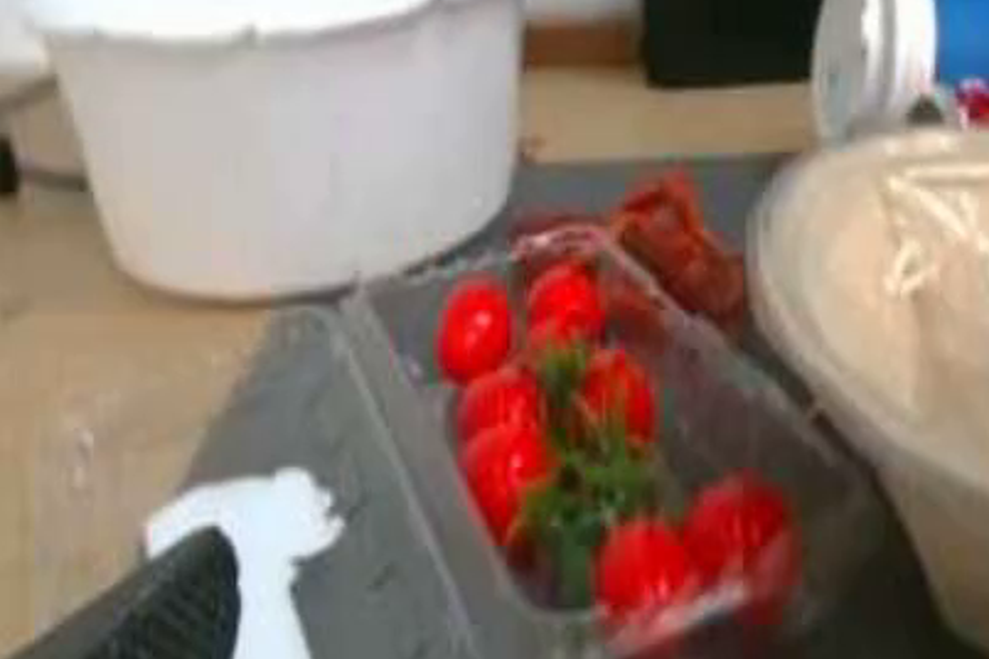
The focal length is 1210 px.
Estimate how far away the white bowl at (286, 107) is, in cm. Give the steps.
Actual size ≈ 18.3 cm
Endpoints: (79, 134), (516, 79)
Size in the image = √((516 − 79)² + (134 − 79)²) = 440 px
Depth = focal length × actual size / size in the image = 1210 × 18.3 / 440 = 50.3 cm
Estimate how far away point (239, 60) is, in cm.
45.3
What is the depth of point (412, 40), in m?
0.477
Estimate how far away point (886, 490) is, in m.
0.287
